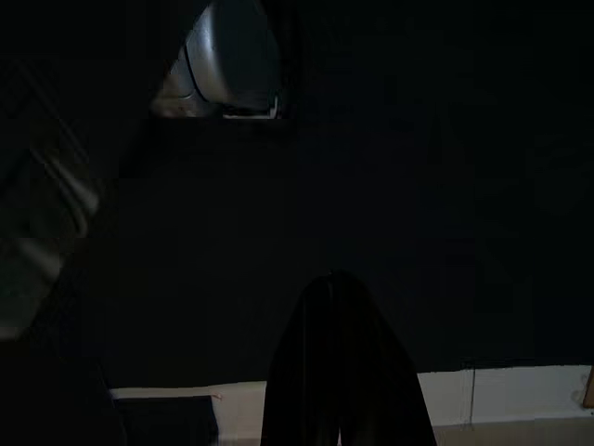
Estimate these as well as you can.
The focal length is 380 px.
Query: For this image, determine the depth of the spot at pixel (333, 197).
Result: I'd estimate 0.529 m.
Query: For this image, determine the depth of the spot at pixel (385, 137).
Result: I'd estimate 0.506 m.
Query: For this image, determine the depth of the spot at pixel (215, 184).
Result: I'd estimate 0.526 m.
